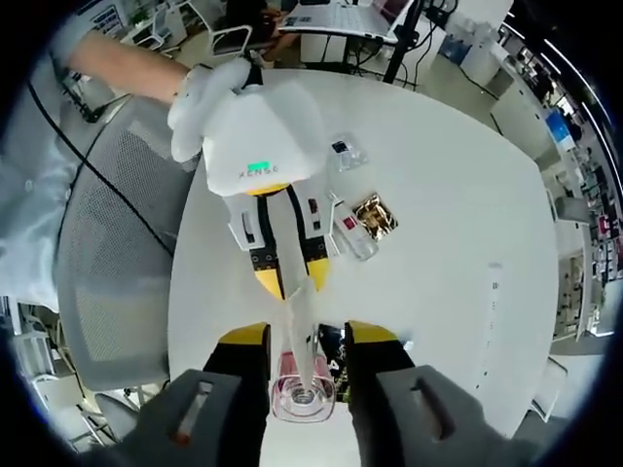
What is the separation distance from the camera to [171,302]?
0.249m

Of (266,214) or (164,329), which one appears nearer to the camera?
(266,214)

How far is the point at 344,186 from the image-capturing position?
0.308m

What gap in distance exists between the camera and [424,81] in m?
1.466

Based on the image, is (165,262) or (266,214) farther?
(165,262)

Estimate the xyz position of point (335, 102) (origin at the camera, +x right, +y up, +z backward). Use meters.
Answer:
(0.053, 0.266, -0.355)

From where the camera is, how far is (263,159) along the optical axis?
3.30 inches

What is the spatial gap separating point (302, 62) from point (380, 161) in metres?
1.716

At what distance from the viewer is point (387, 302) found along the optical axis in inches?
10.53

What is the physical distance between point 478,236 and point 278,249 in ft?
1.230

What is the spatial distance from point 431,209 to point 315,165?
300 mm

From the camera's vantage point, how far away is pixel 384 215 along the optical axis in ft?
0.974

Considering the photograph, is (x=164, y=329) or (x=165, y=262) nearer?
(x=164, y=329)

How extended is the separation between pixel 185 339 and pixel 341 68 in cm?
192.2

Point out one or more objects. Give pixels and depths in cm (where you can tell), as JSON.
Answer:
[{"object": "grey mesh chair", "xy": [117, 254]}, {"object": "tube", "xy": [300, 326]}, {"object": "clear pinkish cap", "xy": [316, 401]}, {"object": "gold packet", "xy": [374, 216], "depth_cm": 29.5}, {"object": "small clear box", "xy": [345, 151]}, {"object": "round white table", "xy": [458, 165], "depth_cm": 33.9}]

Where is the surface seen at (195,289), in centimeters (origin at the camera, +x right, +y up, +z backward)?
(-16.5, -8.2, -25.7)

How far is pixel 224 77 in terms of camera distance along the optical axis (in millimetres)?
67

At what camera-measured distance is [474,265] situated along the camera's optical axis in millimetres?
288
